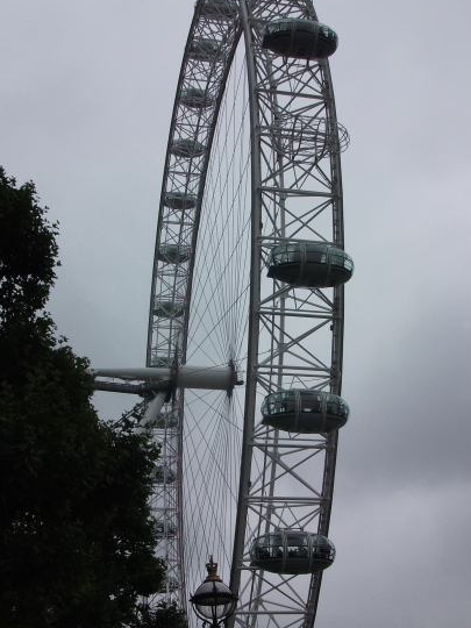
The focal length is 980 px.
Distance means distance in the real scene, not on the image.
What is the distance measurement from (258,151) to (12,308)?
970 inches

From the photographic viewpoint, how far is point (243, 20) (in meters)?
42.9

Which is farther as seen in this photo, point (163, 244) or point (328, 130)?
point (163, 244)

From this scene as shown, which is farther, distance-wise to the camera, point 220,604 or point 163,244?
point 163,244

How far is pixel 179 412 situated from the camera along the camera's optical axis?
52545 millimetres

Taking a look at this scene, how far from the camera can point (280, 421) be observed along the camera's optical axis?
36.2 metres

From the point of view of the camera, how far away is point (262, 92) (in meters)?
41.5

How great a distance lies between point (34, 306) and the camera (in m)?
16.9

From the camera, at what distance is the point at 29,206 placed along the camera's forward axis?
53.7 ft

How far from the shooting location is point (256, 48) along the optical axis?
42.8m

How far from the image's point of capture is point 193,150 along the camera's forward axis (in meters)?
56.0

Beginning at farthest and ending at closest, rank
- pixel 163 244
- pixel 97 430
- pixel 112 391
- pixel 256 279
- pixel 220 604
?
pixel 163 244, pixel 112 391, pixel 256 279, pixel 97 430, pixel 220 604

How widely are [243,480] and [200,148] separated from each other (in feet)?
79.9

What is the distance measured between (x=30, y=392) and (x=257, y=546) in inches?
930

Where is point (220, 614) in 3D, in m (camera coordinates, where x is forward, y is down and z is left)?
(13.52, 4.21, 0.21)

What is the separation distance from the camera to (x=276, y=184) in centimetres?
4044

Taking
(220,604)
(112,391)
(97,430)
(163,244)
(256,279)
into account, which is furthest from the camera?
(163,244)

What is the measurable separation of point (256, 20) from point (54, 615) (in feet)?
99.9

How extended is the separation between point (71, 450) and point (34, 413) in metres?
0.74

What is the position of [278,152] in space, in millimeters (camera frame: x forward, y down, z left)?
(40648, -6654, -1788)

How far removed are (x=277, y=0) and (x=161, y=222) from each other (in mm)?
16983

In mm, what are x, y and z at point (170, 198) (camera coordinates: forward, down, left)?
(56812, -6659, 3743)

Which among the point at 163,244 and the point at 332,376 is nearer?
the point at 332,376
